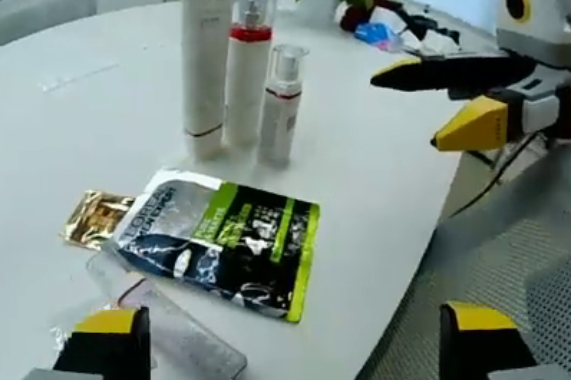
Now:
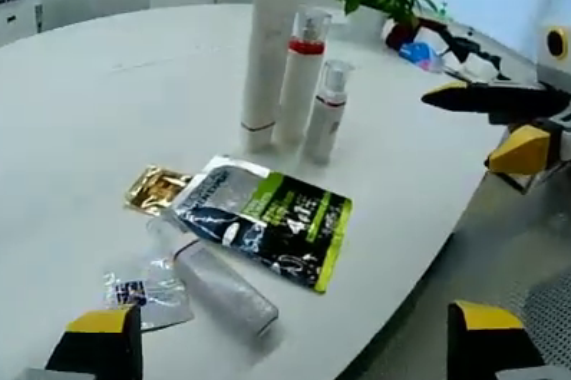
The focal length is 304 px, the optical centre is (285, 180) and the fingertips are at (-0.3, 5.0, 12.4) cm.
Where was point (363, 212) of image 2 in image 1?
[332, 220]
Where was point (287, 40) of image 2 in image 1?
[228, 28]
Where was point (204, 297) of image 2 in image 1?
[161, 347]
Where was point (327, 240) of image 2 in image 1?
[296, 257]
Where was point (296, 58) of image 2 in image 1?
[239, 46]
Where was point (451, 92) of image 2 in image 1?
[404, 69]
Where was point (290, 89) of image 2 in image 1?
[236, 84]
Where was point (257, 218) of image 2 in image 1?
[211, 241]
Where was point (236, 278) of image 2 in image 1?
[191, 322]
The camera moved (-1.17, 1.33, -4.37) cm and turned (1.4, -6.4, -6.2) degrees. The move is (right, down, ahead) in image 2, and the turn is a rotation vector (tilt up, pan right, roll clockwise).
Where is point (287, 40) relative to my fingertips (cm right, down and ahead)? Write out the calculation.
Same point in image 1: (228, 28)
Lens distortion: too large to triangulate
Depth ≈ 29.1 cm
Right of the camera ≈ 0.3 cm
Down from the camera ≈ -14.4 cm
From the fingertips = (right, down, depth) - fingertips = (0.3, -14.4, 29.1) - (-0.3, 5.0, 12.4) = (0.6, -19.4, 16.7) cm
Between the fingers? no
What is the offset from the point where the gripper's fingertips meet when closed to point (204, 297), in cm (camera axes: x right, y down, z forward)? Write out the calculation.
Same point in image 1: (161, 347)
Lens distortion: too large to triangulate
Depth ≈ 21.2 cm
Right of the camera ≈ -6.1 cm
Down from the camera ≈ 8.9 cm
From the fingertips = (right, down, depth) - fingertips = (-6.1, 8.9, 21.2) - (-0.3, 5.0, 12.4) = (-5.8, 3.9, 8.8) cm
Between the fingers? no
